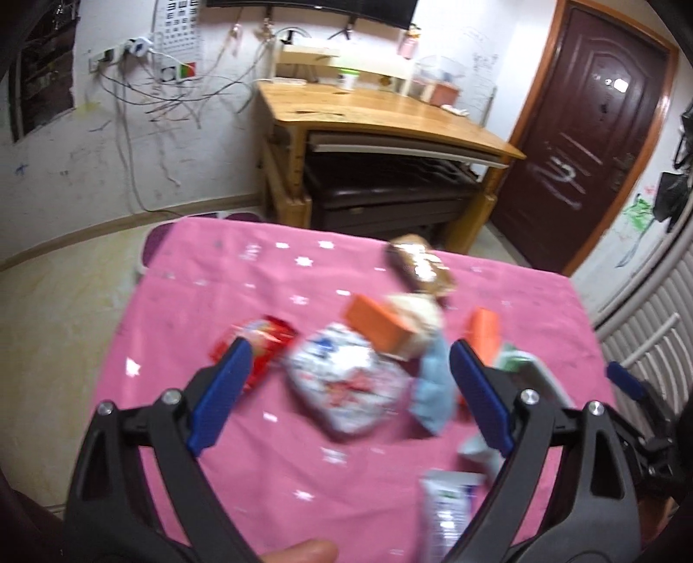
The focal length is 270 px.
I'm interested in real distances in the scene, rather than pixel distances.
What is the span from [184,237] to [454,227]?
1417mm

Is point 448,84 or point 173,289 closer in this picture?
point 173,289

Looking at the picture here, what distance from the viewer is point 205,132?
1.018m

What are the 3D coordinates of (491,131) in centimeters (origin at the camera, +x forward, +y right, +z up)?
(155.7, 103.1, 104.5)

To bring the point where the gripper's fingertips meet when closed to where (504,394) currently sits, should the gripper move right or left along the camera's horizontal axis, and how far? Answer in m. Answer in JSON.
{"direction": "right", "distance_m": 0.051}

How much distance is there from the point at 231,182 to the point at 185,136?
38.6 centimetres

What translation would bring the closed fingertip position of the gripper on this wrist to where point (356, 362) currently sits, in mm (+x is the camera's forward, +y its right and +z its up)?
(41, 4, -24)

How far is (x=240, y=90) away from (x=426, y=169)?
94.4cm

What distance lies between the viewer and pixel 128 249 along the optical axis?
1.058 meters

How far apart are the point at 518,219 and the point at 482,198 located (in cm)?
68.1

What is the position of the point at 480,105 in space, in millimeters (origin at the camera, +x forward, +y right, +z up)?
(1468, 930, 1203)

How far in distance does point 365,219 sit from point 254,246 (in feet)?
2.562

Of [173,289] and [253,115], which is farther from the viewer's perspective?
[253,115]

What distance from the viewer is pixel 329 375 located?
163 mm

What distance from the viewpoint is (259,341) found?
167 millimetres

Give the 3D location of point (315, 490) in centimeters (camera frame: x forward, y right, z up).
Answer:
(12.8, -2.2, -13.9)

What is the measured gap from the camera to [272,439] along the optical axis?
147mm

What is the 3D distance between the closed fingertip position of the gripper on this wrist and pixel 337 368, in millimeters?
46

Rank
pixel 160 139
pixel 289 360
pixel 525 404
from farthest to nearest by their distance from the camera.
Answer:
1. pixel 160 139
2. pixel 289 360
3. pixel 525 404

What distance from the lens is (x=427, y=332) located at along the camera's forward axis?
19.0 cm

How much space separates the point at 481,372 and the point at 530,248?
6.355ft

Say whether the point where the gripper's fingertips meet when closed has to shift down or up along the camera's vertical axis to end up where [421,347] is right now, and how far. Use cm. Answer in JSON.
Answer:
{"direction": "down", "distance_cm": 2.0}

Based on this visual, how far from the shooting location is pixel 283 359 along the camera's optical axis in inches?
6.96

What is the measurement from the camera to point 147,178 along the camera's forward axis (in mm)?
1032

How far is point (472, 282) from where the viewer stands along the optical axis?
11.10 inches

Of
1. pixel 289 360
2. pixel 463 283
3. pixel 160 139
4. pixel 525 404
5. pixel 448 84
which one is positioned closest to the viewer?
pixel 525 404
